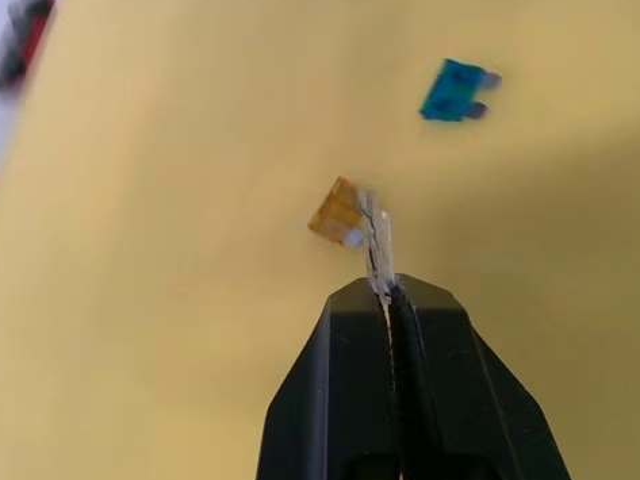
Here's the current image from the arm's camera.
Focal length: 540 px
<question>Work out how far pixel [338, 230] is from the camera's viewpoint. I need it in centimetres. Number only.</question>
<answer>15.9</answer>
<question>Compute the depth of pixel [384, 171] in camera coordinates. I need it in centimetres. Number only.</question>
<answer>16.0</answer>
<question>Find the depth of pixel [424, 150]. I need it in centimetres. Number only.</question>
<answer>15.3</answer>
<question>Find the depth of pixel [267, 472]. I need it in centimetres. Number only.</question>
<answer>6.1</answer>
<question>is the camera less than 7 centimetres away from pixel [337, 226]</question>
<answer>nope</answer>
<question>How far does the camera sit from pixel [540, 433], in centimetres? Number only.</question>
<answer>6.2</answer>
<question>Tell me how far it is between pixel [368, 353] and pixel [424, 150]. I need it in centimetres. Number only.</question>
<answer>9.7</answer>
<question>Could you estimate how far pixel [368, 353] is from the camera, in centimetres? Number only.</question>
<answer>6.8</answer>
